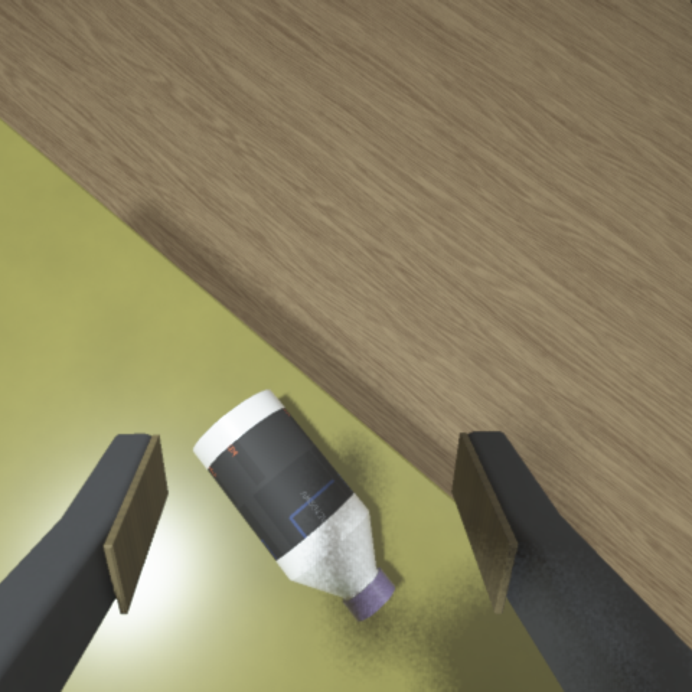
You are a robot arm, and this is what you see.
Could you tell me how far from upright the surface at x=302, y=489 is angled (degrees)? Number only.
82
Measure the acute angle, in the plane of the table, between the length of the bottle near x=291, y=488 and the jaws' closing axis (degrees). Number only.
51
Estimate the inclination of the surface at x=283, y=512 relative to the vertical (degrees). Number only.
67
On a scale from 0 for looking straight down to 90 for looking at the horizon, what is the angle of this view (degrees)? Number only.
21
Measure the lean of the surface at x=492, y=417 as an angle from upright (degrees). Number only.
90
